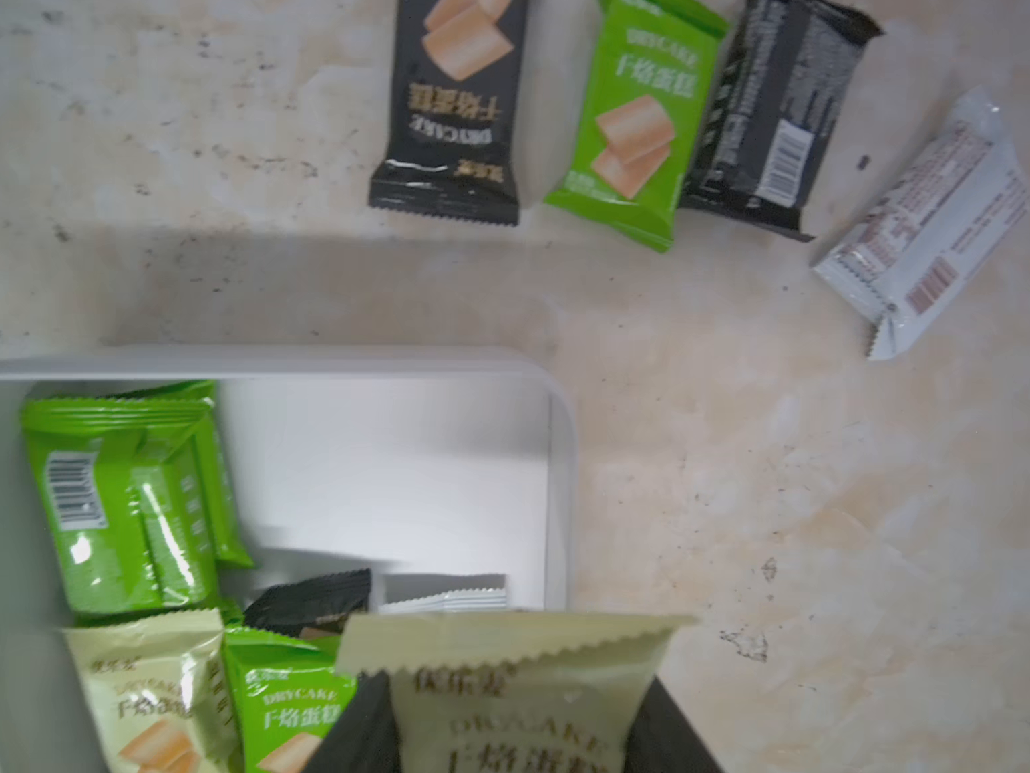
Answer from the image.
To grasp the barcode-up packet located at [902, 262], the gripper must open about 47 mm.
Looking through the camera, the barcode-up packet located at [902, 262] is about 178 mm away.
The small green packet located at [662, 33] sits 155 mm from the camera.
The black packet located at [799, 42] sits 159 mm from the camera.
